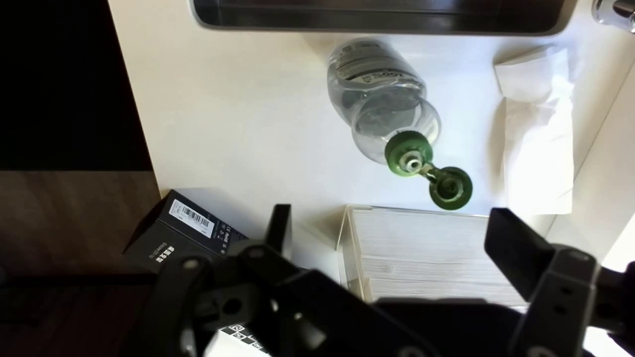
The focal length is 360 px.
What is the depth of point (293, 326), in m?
0.098
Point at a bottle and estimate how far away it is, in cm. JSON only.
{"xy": [387, 112], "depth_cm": 25.3}
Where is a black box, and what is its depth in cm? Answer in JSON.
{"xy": [179, 231], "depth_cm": 46.2}
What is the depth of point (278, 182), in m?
0.505
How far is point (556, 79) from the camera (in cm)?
39.3
